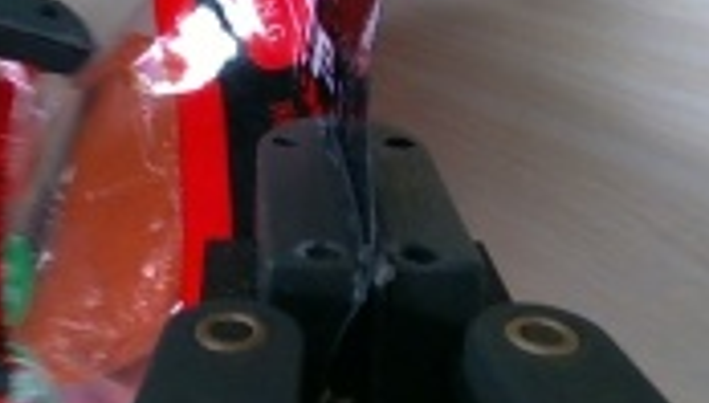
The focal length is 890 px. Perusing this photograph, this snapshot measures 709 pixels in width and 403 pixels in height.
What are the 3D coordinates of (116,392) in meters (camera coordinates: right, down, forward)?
(-0.035, 0.028, 0.127)

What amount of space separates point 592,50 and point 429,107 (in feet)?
0.094

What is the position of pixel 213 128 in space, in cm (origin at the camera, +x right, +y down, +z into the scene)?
(-2.0, -1.0, 12.1)

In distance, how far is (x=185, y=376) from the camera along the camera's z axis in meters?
0.066

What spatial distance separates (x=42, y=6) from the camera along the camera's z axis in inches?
6.50

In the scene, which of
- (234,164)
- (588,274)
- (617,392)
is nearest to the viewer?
(617,392)

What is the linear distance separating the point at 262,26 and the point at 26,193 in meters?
0.070

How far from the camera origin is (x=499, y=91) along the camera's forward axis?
154 mm

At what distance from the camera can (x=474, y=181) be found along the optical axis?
0.499ft

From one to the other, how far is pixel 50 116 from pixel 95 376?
5.7 centimetres

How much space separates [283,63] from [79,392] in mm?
61

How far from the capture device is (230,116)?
11.9 cm

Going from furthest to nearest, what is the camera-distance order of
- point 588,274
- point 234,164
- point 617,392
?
point 588,274, point 234,164, point 617,392

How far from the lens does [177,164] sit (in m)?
0.126

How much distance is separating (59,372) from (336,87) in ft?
0.230

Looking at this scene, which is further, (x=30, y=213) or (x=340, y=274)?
(x=30, y=213)

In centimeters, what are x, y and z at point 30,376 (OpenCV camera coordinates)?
(-5.6, 3.0, 15.1)

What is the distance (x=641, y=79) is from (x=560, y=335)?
81 millimetres

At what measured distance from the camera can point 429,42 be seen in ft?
0.532

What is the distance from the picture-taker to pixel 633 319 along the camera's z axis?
0.446ft

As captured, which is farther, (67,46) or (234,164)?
(67,46)

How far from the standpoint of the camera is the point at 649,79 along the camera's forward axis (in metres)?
0.143
